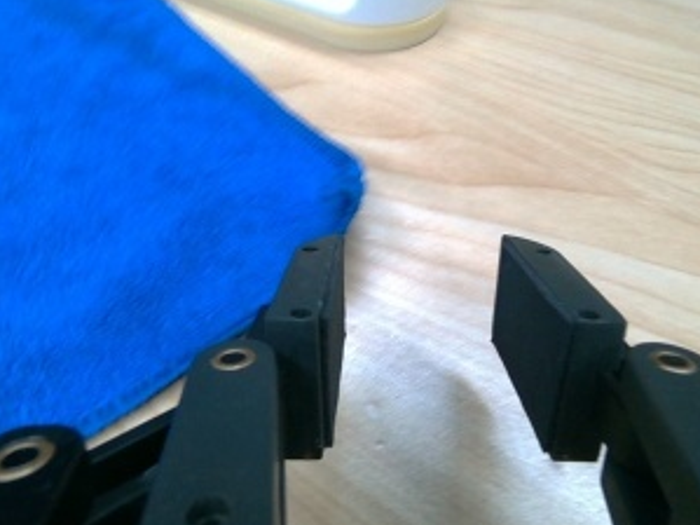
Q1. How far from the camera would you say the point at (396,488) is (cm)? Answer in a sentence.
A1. The z-distance from the camera to the point at (396,488) is 10.8 cm.

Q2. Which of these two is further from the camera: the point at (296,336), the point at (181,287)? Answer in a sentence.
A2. Between the point at (296,336) and the point at (181,287), the object deeper in the scene is the point at (181,287).

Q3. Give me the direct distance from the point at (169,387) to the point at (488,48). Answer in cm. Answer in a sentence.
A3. A string stretched from the point at (169,387) to the point at (488,48) would measure 17.2 cm.

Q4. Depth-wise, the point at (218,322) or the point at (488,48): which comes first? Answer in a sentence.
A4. In the depth comparison of the point at (218,322) and the point at (488,48), the closer one is the point at (218,322).

